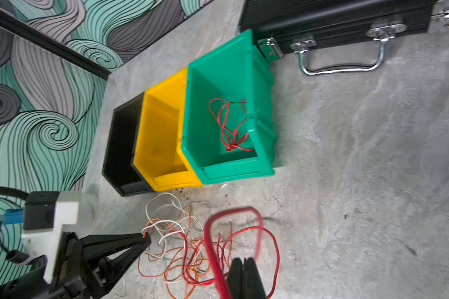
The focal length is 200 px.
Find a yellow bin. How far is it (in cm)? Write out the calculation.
Location: (160, 162)
Opposite edges: (156, 85), (170, 189)
Span in pixels = √((170 − 156)² + (189 − 85)²) = 105 px
True span ≈ 18.4 cm
Depth = focal length × true span / span in pixels = 200 × 18.4 / 105 = 35.0 cm
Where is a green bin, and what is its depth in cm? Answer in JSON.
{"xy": [230, 74], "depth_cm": 33.6}
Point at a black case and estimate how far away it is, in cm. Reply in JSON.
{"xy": [328, 8], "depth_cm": 23.0}
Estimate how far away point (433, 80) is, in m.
0.212
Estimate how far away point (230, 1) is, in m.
0.447
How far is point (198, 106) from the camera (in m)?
0.322
